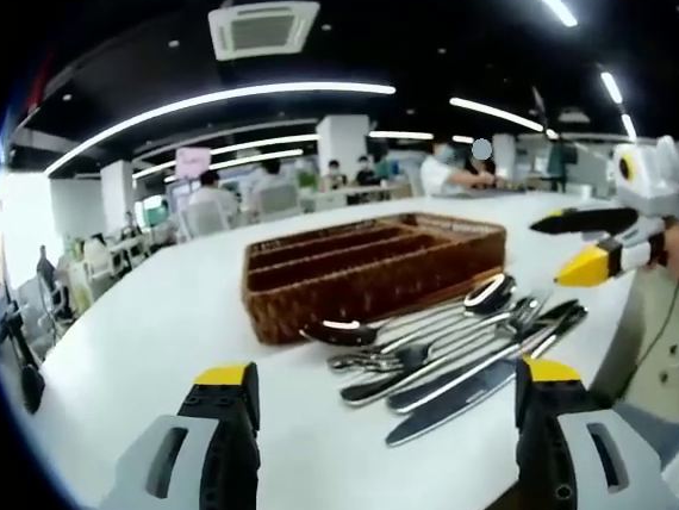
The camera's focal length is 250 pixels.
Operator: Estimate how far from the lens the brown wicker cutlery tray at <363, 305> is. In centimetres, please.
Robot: ~23.8 centimetres
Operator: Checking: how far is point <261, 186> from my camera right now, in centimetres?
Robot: ~233.3 centimetres
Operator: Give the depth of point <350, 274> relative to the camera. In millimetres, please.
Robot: ~226 millimetres
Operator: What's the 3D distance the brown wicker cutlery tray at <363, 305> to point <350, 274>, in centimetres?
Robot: ~3.5 centimetres
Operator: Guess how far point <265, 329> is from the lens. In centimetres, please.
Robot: ~21.5 centimetres
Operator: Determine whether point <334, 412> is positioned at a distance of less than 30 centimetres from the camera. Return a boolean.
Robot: true
